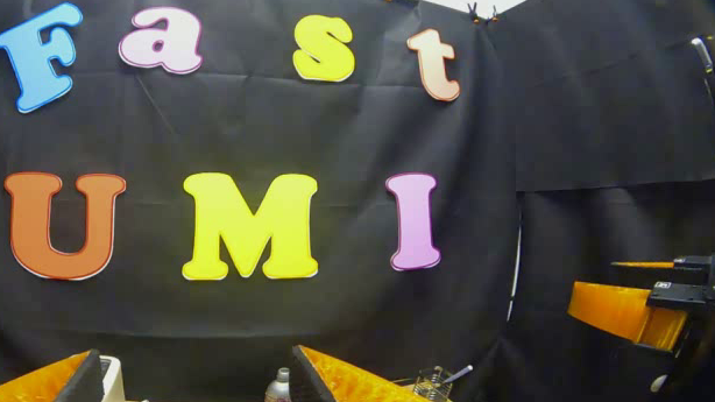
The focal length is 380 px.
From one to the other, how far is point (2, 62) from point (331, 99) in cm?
89.6

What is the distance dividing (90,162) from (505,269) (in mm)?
1226

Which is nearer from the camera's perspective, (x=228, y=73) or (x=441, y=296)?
(x=228, y=73)

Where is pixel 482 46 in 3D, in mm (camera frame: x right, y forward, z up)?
(496, 1177, 584)

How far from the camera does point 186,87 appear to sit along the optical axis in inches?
31.18

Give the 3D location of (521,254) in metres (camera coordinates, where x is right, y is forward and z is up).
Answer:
(0.546, 1.118, -0.184)

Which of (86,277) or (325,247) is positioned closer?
(86,277)

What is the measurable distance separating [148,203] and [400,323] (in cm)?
79.1

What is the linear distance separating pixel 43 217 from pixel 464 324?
1.230 m

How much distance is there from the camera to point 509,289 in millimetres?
1120

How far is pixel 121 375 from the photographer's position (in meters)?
0.637

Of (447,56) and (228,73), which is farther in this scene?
(447,56)

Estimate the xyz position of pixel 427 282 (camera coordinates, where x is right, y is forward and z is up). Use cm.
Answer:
(22.4, 108.6, -26.5)

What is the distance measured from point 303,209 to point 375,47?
592 mm

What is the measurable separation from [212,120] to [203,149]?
0.086 meters

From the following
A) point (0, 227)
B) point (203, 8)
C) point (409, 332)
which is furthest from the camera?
point (409, 332)

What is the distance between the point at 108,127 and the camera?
704 millimetres

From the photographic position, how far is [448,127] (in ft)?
3.643

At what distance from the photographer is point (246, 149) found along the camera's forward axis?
0.862 meters

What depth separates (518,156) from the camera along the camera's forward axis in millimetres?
1143

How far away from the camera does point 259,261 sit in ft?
2.840

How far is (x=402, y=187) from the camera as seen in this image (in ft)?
3.425

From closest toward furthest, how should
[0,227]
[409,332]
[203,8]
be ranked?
[0,227] → [203,8] → [409,332]
